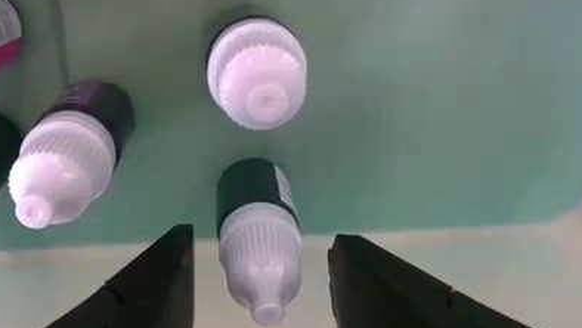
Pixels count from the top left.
Moving your eyes downward from the top of the picture, which do you hit first: the small whitish bottle at pixel (74, 145) or the small white-capped bottle at pixel (257, 220)?
the small whitish bottle
If this photo were rotated 180 degrees, which would then sit nearer the top edge, the small whitish bottle at pixel (74, 145) or the small white-capped bottle at pixel (257, 220)?
the small white-capped bottle
Imagine looking back at the camera from the far side of the scene. Would the small white-capped bottle at pixel (257, 220) be on your right or left compared to the small whitish bottle at pixel (74, 145)?
left
If a cursor that belongs on the small white-capped bottle at pixel (257, 220) sat on the small whitish bottle at pixel (74, 145) instead, which way would it be off, left or right?
left
